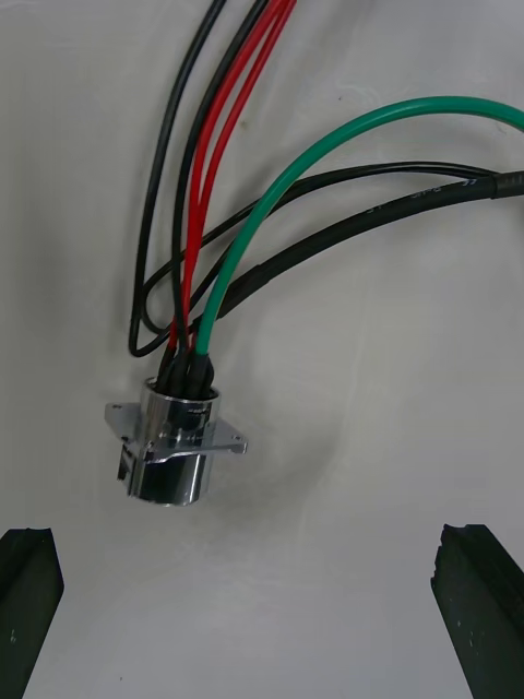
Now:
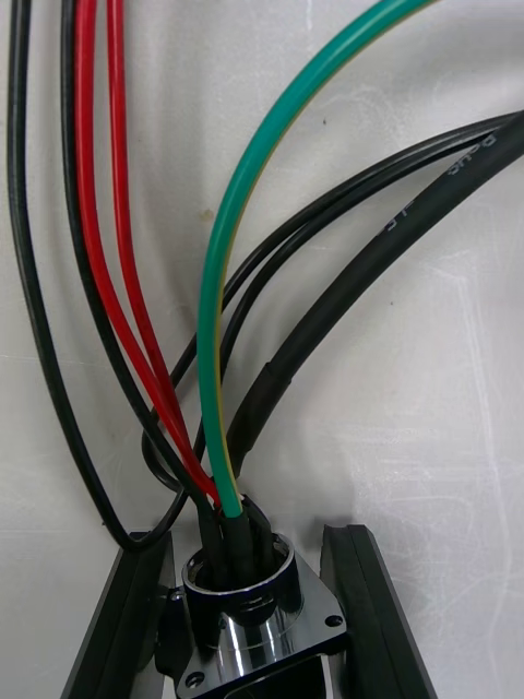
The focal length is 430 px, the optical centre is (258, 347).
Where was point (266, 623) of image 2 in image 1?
[180, 432]
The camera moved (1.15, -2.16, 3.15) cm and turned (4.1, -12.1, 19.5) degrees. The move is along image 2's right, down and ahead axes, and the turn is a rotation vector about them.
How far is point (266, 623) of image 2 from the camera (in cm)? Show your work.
Match in image 1: (180, 432)
Lens distortion: small
Corrected for the turn = (180, 432) rotated by (-4.1, 12.1, -19.5) degrees = (308, 469)
Disparity in y = 469 - 623 = -154 px
Pixels from centre = 469 - 347 = 122 px
Depth = (focal length · move down - pixels from centre · move ahead) / disparity = (430 · (-2.16) - 122 · 3.15) / (-154) = (-928.8 - 384.3) / (-154) = -1313.1 / (-154) = 8.5 cm
